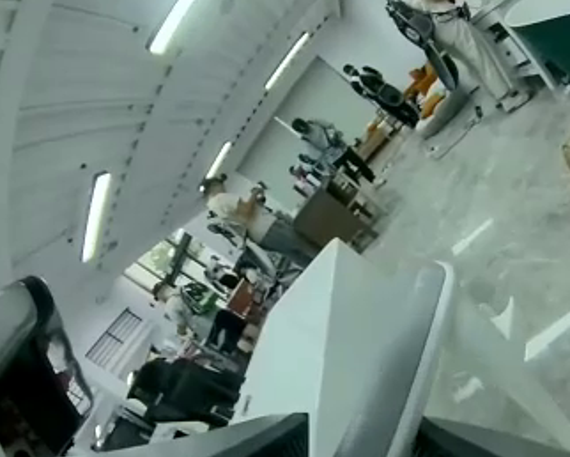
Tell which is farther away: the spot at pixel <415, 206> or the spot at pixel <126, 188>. the spot at pixel <126, 188>
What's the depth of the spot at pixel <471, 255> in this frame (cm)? 112.5 centimetres
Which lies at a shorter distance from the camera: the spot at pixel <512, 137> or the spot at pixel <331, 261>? the spot at pixel <331, 261>
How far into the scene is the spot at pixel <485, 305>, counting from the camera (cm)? 85.1 centimetres
